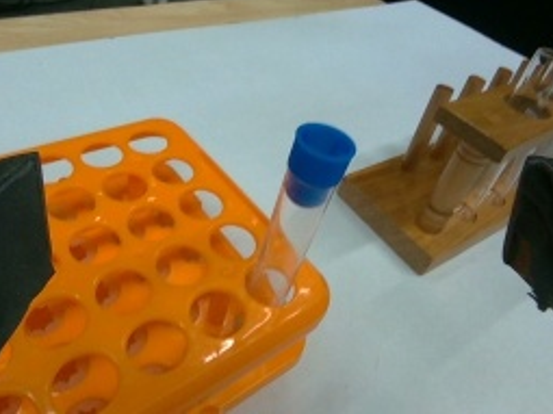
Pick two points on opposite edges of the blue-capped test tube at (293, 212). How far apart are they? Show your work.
True span ~ 1.4 cm
Edge pixels: (275, 204), (319, 224)
Apparent span = sqrt((319 - 275)**2 + (224 - 204)**2) = 48 px
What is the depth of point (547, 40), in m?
0.934
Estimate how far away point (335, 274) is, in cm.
23.6
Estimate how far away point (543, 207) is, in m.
0.076
